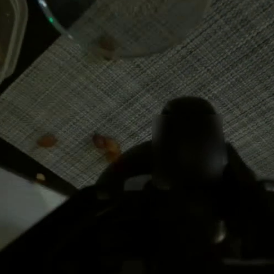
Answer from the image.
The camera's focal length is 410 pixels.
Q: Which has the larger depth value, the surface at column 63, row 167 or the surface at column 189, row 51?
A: the surface at column 63, row 167
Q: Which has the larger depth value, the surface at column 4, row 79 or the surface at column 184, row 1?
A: the surface at column 4, row 79
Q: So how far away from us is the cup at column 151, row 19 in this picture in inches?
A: 11 inches
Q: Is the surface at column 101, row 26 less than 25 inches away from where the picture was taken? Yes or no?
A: yes
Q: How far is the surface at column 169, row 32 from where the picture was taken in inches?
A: 11 inches
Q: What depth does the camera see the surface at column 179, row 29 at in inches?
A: 11 inches
